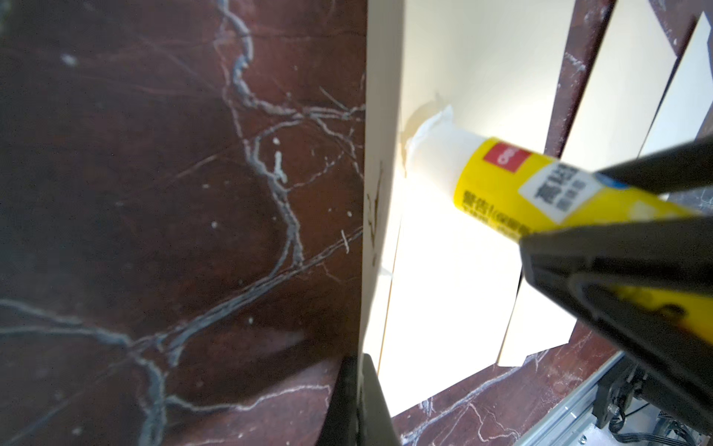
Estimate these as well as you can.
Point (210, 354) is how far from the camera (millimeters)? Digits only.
82
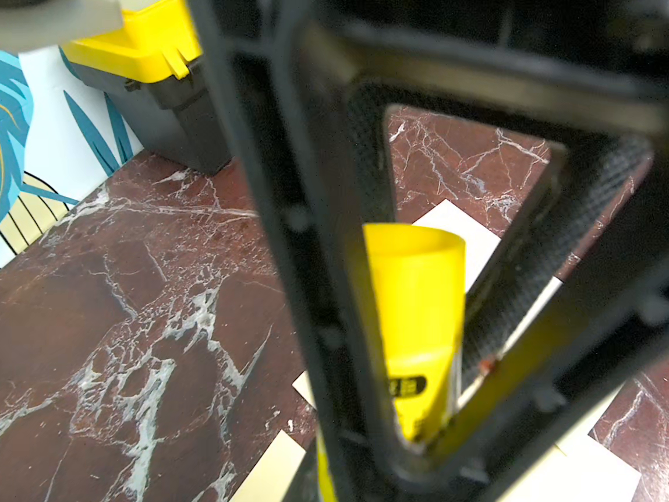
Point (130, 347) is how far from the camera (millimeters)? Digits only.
384
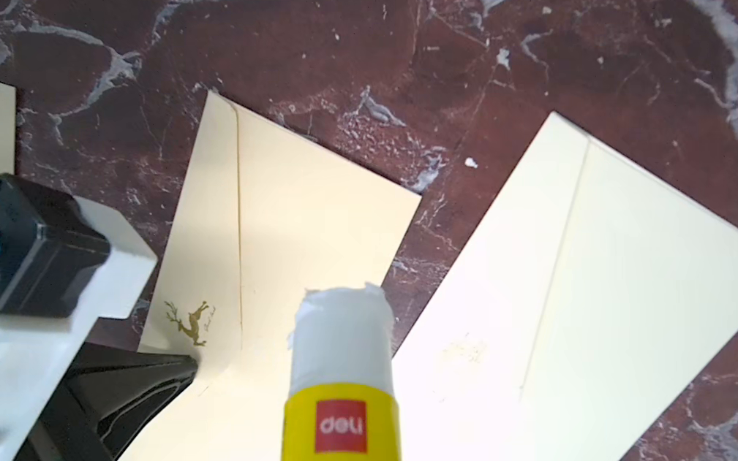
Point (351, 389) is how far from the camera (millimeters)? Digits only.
96
